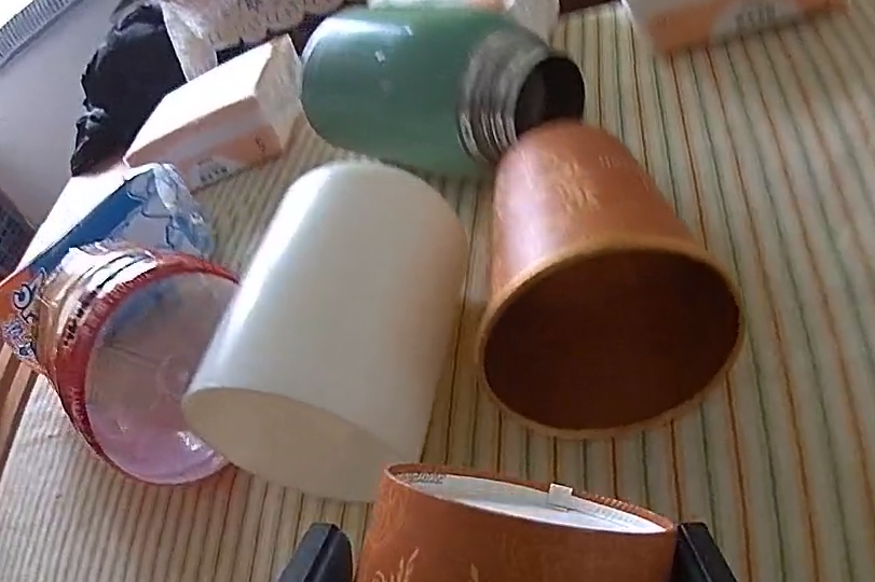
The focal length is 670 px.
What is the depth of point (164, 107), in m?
0.388
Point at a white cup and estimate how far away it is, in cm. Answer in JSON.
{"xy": [317, 377], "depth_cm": 16.4}
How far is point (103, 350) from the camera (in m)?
0.185
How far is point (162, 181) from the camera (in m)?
0.291
